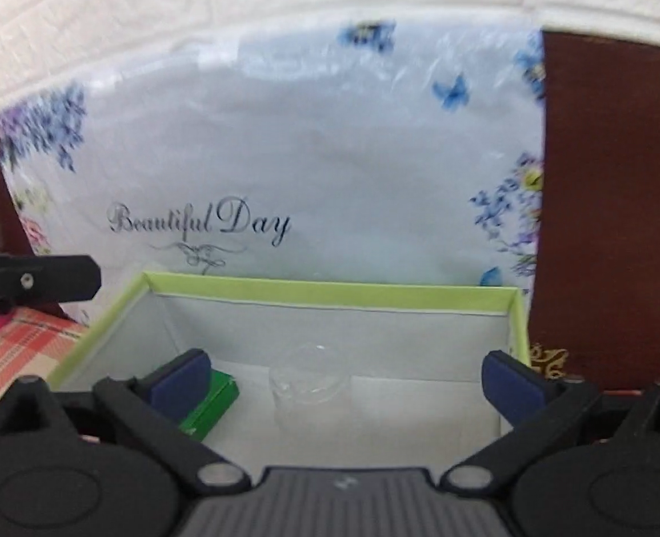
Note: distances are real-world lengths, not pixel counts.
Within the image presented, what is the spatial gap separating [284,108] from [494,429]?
9.63 inches

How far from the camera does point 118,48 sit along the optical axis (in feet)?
0.877

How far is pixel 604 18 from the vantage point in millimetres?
170

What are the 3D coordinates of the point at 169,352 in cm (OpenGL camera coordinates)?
(-13.7, -7.2, -34.0)

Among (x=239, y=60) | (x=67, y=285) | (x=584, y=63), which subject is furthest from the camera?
(x=239, y=60)

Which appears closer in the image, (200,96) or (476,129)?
(476,129)

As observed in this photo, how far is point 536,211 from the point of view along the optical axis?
0.222m

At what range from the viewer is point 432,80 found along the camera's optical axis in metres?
0.203

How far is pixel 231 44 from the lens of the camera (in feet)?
0.746

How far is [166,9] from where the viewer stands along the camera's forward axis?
0.242m

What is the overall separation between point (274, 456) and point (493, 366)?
0.662 feet

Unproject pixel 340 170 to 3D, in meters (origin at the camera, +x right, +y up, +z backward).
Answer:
(0.006, 0.058, -0.245)

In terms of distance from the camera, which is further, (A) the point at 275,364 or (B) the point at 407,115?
(A) the point at 275,364

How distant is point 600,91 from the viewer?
0.578 feet

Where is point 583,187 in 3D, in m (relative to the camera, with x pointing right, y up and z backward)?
(0.142, 0.044, -0.205)

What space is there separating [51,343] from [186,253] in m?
0.238

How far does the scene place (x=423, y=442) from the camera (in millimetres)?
261

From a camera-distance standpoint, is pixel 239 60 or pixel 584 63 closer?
pixel 584 63

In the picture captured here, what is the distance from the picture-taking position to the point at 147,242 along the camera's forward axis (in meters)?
0.326

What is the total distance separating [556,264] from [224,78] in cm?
23.3

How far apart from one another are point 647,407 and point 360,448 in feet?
0.734

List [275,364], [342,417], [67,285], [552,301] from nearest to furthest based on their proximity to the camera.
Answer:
1. [67,285]
2. [552,301]
3. [342,417]
4. [275,364]

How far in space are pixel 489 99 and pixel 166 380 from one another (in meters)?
0.197
